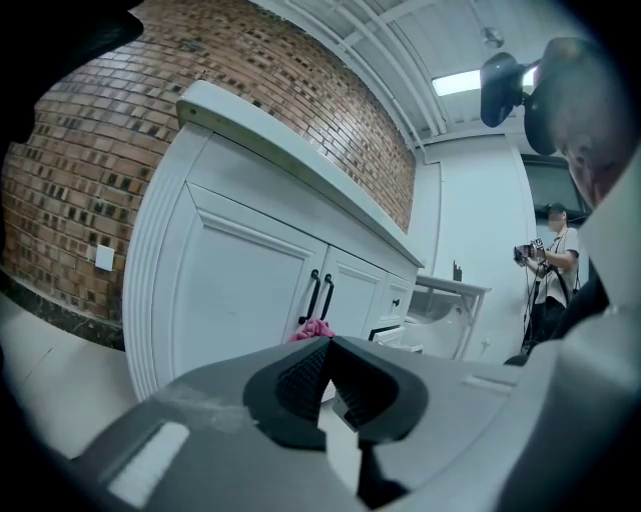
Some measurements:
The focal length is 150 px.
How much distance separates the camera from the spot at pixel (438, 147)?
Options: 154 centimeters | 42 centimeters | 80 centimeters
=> 154 centimeters
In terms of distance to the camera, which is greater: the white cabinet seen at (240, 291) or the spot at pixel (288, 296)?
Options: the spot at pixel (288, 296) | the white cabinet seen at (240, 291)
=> the spot at pixel (288, 296)
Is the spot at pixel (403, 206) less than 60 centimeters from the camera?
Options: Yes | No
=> No
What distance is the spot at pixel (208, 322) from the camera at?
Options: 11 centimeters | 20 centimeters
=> 20 centimeters
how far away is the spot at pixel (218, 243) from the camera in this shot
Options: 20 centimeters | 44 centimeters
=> 20 centimeters
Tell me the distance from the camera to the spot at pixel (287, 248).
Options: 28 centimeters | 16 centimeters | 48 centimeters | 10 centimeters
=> 28 centimeters
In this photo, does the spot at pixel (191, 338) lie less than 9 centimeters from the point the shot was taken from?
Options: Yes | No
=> No
